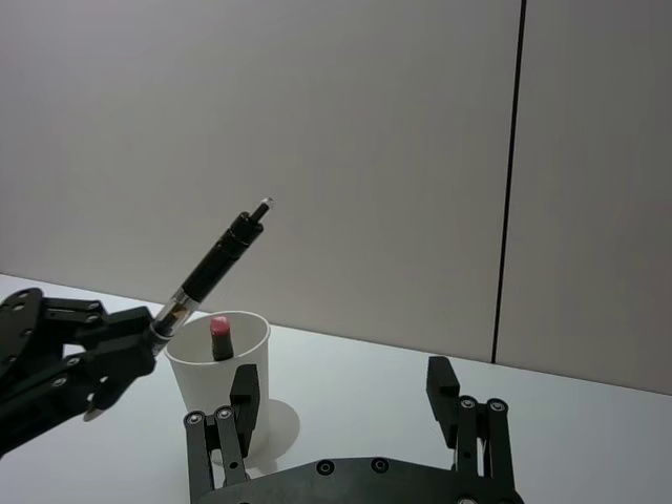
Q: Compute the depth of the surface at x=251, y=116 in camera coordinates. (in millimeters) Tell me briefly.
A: The surface at x=251, y=116 has a depth from the camera of 500 millimeters.
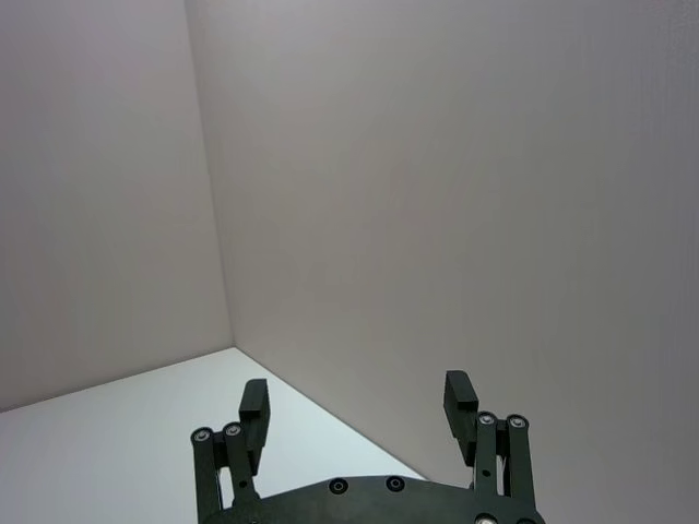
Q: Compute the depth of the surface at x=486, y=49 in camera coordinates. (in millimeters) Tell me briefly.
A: The surface at x=486, y=49 has a depth from the camera of 318 millimeters.
